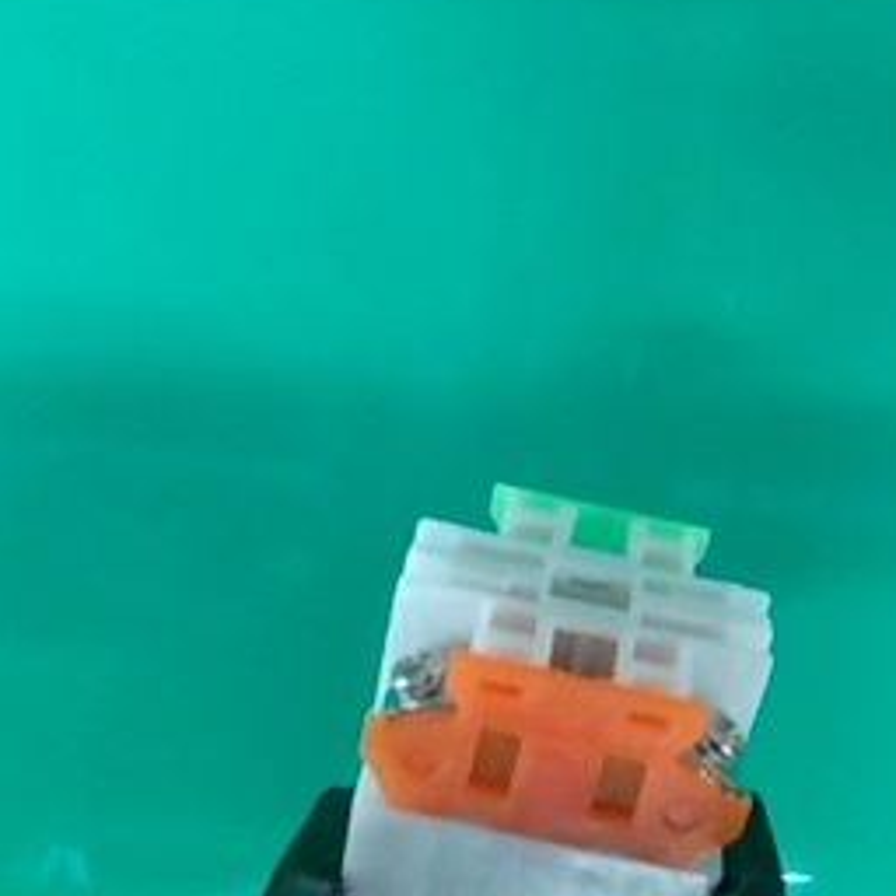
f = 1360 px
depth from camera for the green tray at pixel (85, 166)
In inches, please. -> approx. 8.0in
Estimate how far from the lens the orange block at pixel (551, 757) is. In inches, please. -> approx. 4.8in
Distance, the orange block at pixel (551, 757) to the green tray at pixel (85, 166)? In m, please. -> approx. 0.127m
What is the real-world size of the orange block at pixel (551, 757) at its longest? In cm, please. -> approx. 3.6cm
